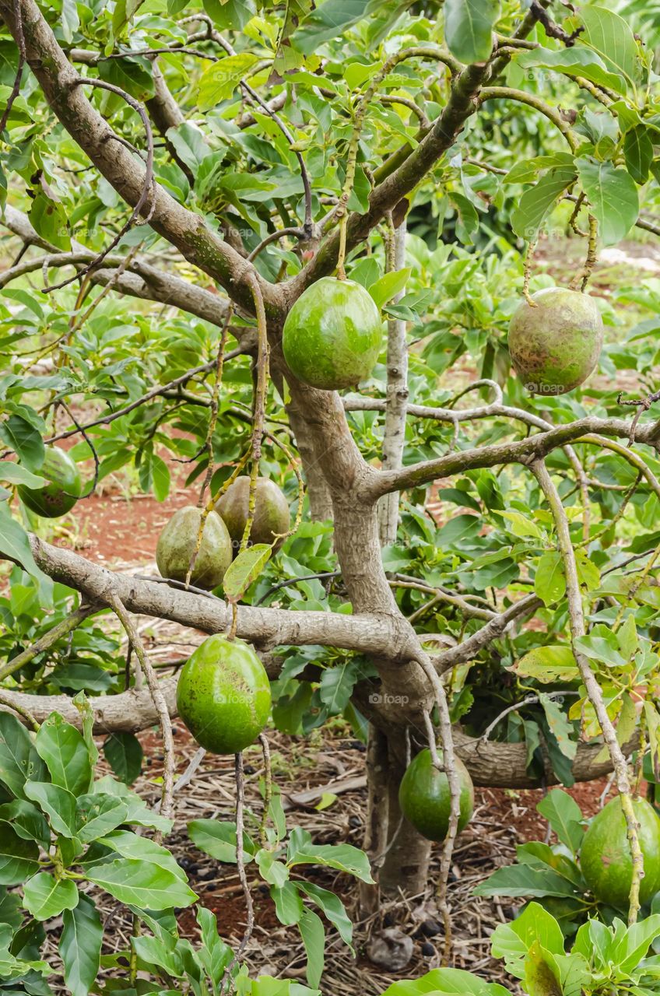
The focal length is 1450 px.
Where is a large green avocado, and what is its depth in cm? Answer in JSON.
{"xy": [223, 696], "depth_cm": 152.6}
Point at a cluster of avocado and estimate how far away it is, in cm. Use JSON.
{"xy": [220, 532], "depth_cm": 197.1}
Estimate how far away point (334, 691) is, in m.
2.170
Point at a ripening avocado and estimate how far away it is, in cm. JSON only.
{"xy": [332, 334], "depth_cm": 152.6}
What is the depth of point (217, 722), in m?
1.528
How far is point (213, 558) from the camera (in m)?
1.954
